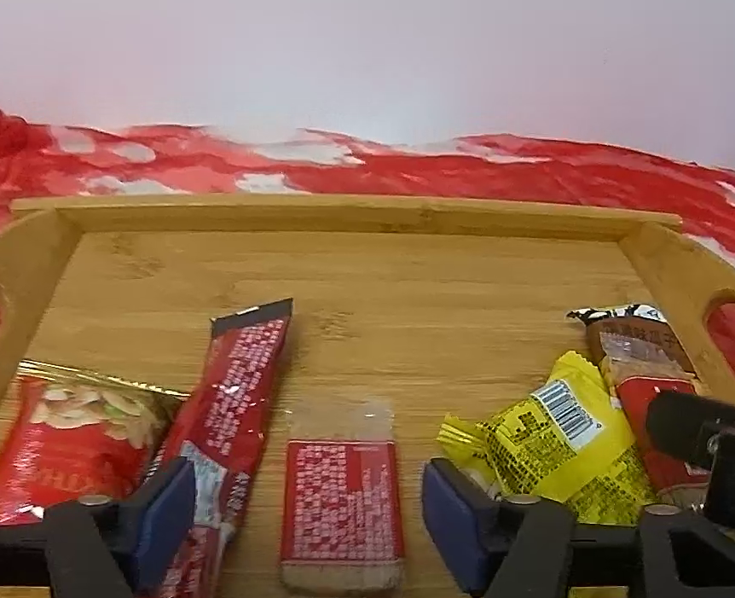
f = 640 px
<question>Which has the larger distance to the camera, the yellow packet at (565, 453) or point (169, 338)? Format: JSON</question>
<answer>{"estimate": "point (169, 338)"}</answer>
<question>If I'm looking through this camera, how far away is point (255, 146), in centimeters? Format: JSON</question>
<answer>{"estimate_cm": 46.8}</answer>
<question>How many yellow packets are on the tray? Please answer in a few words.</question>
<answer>Just one</answer>
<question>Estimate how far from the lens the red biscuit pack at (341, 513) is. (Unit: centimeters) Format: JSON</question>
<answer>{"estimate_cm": 18.5}</answer>
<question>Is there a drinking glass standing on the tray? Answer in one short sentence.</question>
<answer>No, there is no drinking glass on the tray.</answer>
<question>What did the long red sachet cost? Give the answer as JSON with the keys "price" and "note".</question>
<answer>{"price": null, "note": "The photo can't tell what the sachet cost."}</answer>
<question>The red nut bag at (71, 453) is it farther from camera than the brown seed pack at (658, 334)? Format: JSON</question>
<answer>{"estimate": false}</answer>
